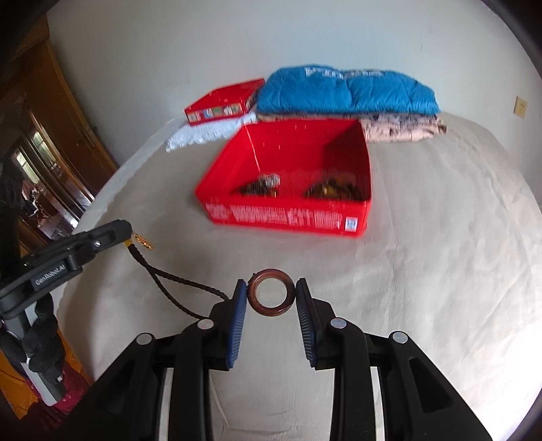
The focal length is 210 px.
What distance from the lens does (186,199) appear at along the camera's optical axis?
39.9 cm

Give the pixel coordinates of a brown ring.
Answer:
[271, 292]

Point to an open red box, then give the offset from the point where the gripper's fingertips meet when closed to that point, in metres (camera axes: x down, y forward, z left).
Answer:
(288, 217), offset (-0.055, 0.146, -0.022)

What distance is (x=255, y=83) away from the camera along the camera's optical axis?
652 millimetres

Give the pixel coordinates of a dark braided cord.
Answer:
(178, 279)

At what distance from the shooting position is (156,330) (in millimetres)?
243

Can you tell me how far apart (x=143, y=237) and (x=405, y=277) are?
450 millimetres

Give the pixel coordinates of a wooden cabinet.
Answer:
(61, 136)

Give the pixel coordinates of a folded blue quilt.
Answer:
[346,92]

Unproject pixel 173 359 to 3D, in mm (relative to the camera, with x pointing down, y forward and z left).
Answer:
(48, 61, 36)

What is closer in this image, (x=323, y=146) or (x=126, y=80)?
(x=323, y=146)

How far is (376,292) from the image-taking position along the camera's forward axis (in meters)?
0.219

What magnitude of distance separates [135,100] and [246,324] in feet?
4.076

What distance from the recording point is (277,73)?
0.487 metres

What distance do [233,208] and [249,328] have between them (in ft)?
0.535

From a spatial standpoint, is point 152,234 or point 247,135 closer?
point 152,234

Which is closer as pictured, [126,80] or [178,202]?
[178,202]

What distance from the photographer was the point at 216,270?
0.285 meters

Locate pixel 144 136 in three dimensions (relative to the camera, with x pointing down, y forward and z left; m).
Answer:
(-0.583, 1.016, 0.782)

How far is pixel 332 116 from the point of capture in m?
0.441

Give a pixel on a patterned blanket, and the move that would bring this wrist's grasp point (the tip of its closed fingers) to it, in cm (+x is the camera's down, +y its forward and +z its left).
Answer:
(403,127), offset (-28.0, 24.4, -31.1)

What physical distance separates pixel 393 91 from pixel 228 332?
1.768 feet

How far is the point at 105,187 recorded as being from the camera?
0.595 m
